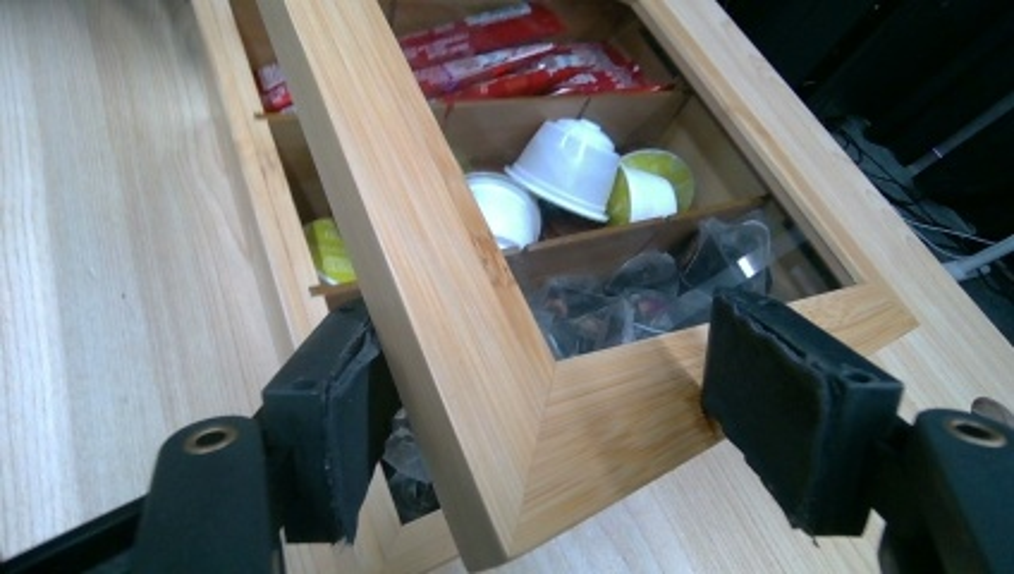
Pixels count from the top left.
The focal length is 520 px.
Q1. What gripper opening do I need for the cup near 565,166?
A1. 3.9cm

Q2. How far off is the cup near 565,166 from whoever took this picture?
A2. 21.8cm

